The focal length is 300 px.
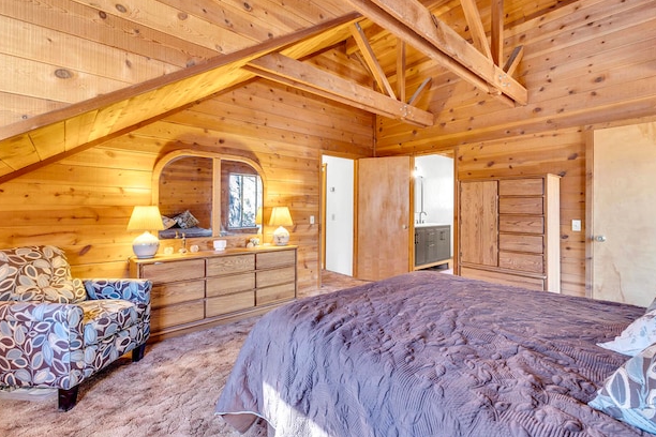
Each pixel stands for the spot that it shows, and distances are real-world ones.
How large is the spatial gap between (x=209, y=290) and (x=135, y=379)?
102 cm

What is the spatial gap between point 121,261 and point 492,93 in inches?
164

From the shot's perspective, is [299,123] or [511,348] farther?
[299,123]

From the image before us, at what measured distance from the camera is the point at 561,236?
330 centimetres

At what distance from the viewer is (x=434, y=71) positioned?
4.37 meters

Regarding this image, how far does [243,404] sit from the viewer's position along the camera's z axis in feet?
5.06

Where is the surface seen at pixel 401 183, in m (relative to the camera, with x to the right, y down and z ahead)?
(1.13, -0.54, 4.66)

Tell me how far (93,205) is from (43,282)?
0.89 m

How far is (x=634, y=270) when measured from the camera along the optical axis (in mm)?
2770

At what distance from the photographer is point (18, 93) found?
1.28 meters

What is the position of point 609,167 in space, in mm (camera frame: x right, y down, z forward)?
(2710, -492, 2911)

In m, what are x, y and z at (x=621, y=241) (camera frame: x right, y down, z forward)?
(2.76, 0.22, 2.85)

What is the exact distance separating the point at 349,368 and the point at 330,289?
3.45 meters

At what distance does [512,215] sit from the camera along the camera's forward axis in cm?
318

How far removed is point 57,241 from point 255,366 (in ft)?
7.79

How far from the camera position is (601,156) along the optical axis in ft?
9.72

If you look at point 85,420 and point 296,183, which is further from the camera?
point 296,183

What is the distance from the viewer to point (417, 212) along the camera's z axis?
683 cm

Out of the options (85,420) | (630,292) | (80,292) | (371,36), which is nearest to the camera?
(85,420)

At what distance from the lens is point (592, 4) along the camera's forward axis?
121 inches

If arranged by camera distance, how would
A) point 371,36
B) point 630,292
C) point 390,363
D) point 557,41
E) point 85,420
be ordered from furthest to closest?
point 371,36 > point 557,41 > point 630,292 > point 85,420 > point 390,363

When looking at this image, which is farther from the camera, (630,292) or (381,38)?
(381,38)

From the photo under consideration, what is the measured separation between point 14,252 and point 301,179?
9.87ft
